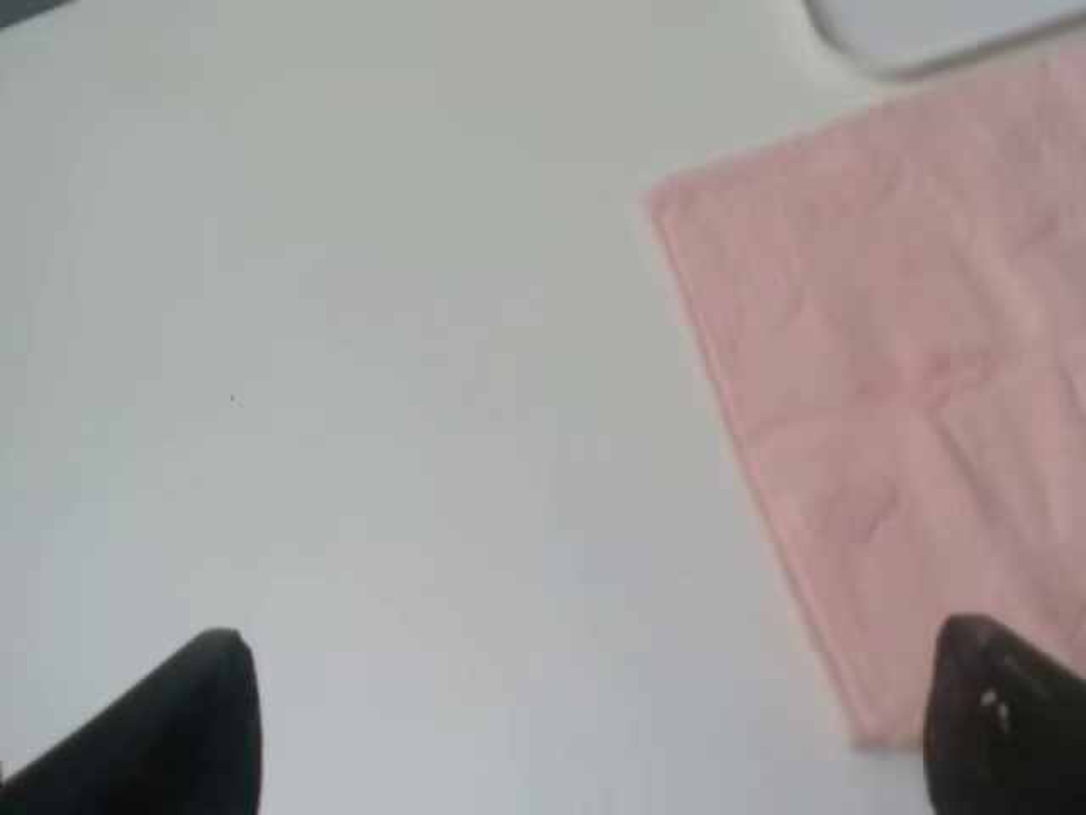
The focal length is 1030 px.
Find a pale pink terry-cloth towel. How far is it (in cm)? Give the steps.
Position in the image: (879, 270)
Opposite edges: (864, 116), (1043, 646)
Span in the image = sqrt((1043 - 864)^2 + (646 - 116)^2) = 559 px
True span ≈ 19.5 cm
Depth = focal length * true span / span in the image = 1030 * 19.5 / 559 = 35.9 cm
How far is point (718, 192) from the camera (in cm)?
38.8
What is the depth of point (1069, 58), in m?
0.377
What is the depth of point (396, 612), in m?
0.353
